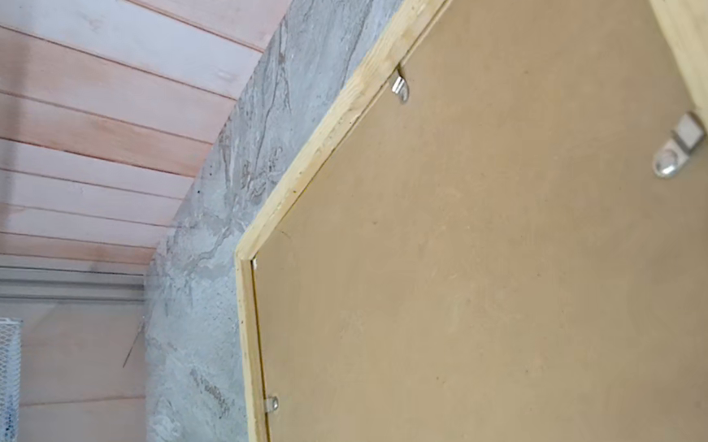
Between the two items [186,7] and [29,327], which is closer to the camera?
[186,7]

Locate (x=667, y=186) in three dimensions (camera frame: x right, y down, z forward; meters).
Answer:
(0.087, -0.009, 0.139)

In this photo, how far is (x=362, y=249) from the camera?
287mm

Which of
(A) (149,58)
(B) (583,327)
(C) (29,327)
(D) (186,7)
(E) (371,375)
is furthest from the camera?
(C) (29,327)

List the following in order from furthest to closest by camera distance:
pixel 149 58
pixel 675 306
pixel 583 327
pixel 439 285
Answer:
pixel 149 58
pixel 439 285
pixel 583 327
pixel 675 306

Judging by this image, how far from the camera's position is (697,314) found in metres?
0.127

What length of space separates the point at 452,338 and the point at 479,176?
6.2cm

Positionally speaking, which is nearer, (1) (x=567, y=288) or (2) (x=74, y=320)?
(1) (x=567, y=288)

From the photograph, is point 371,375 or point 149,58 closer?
point 371,375

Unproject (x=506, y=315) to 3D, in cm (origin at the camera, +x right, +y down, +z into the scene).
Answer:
(5.6, 3.3, 19.0)

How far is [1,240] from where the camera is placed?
721mm

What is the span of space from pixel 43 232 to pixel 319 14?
0.494m

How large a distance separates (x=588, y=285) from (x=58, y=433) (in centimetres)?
77.1

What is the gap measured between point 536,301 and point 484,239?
35 millimetres

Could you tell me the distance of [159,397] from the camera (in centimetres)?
67.4

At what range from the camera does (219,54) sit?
18.64 inches

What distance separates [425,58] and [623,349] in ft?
0.508

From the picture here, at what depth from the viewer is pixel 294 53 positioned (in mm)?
403

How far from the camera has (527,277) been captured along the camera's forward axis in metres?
0.183

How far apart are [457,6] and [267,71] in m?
0.236

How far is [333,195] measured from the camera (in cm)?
32.0

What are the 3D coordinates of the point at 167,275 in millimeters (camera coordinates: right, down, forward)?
(-206, 63, 683)

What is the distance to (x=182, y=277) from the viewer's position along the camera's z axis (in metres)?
0.625
